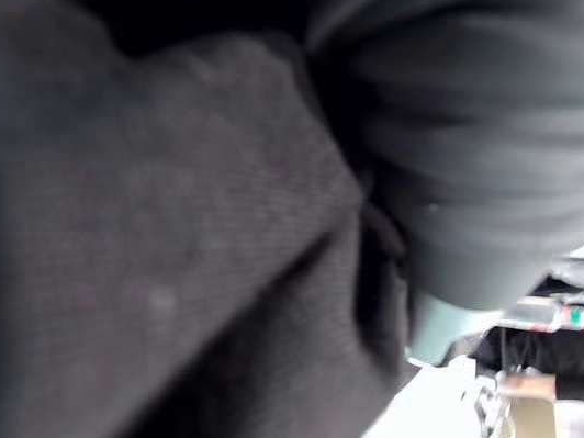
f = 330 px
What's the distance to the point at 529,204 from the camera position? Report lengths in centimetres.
6.8 cm
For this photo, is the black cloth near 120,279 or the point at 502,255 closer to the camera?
the black cloth near 120,279
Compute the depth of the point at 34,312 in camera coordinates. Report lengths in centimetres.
4.7 cm
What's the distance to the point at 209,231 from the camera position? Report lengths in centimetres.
5.7 cm
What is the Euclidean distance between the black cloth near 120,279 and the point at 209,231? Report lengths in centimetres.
1.5 cm
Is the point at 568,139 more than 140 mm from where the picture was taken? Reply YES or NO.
NO
